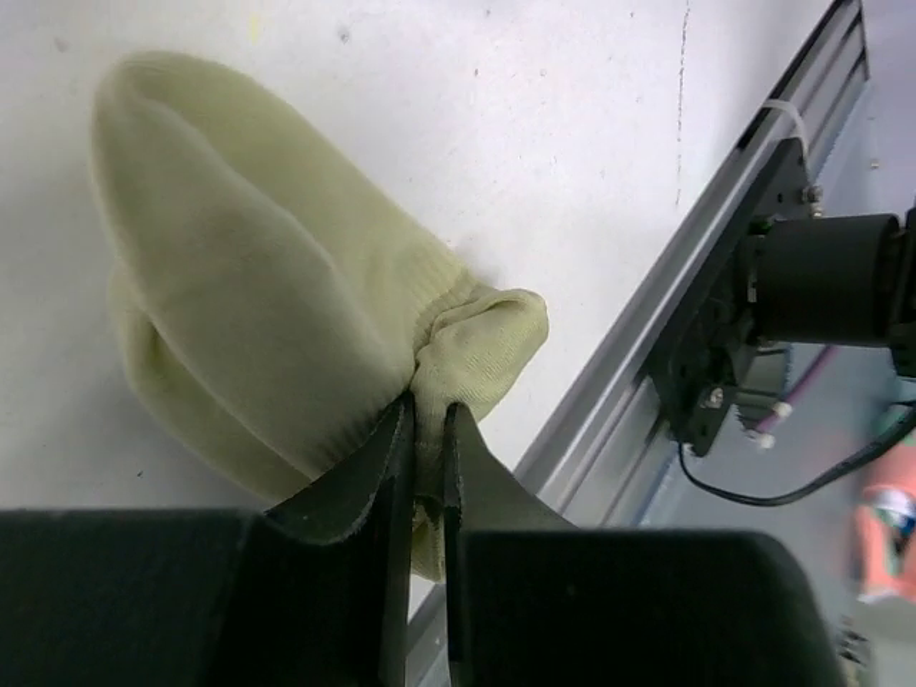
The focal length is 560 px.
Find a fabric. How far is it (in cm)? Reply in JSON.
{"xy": [284, 301], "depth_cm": 10.9}
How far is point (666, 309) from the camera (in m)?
0.25
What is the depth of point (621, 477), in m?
0.24
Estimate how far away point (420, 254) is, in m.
0.15
